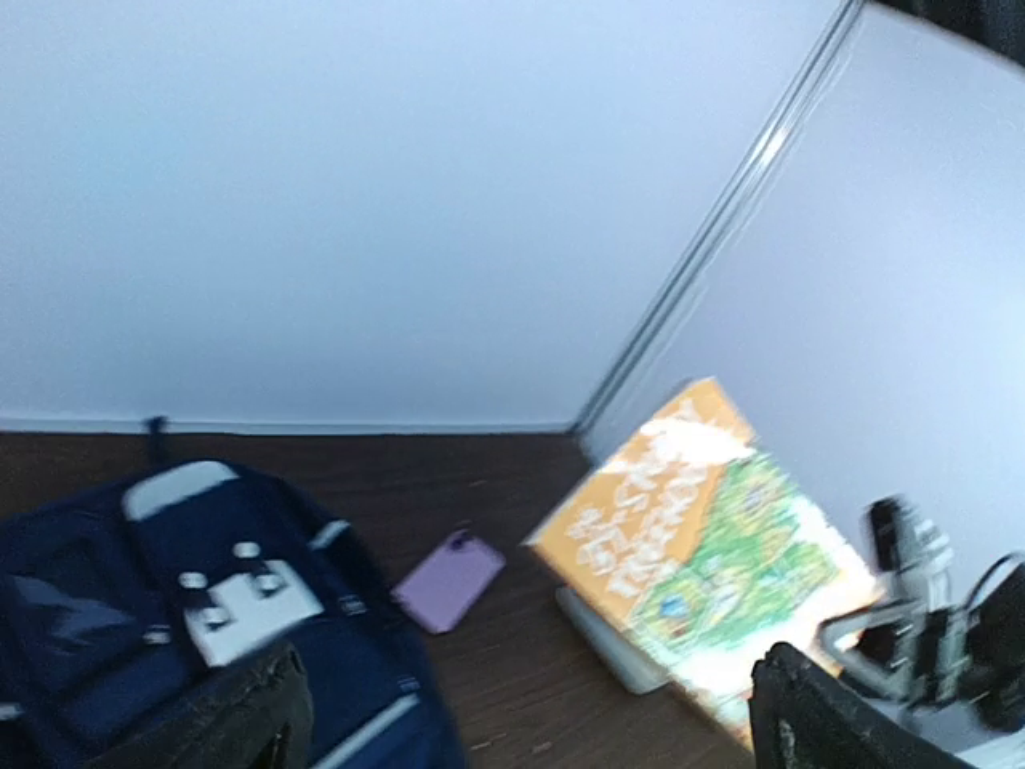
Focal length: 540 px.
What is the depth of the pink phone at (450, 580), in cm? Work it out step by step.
True size ≈ 7.1 cm
Endpoints: (427, 557), (473, 603)
Apparent size = √((473 − 427)² + (603 − 557)²) = 65 px
Distance from the camera = focal length × true size / apparent size = 540 × 7.1 / 65 = 59.0 cm
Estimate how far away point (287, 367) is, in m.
0.61
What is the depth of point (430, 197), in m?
0.57
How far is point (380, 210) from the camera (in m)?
0.55
